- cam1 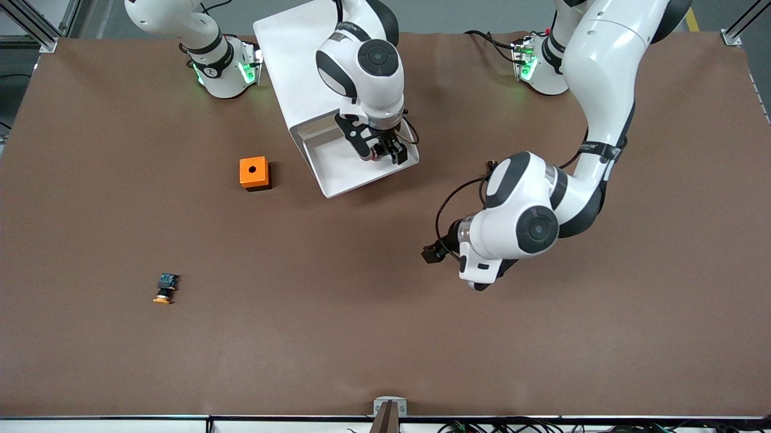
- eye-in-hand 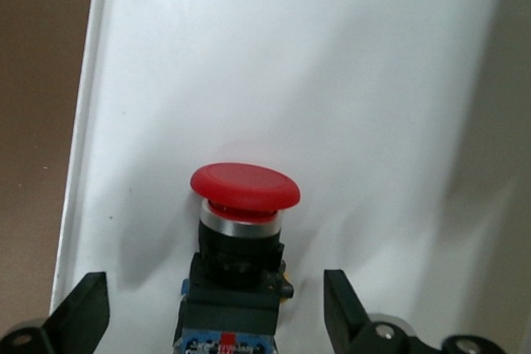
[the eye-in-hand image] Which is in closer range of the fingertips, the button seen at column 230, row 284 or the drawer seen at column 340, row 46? button
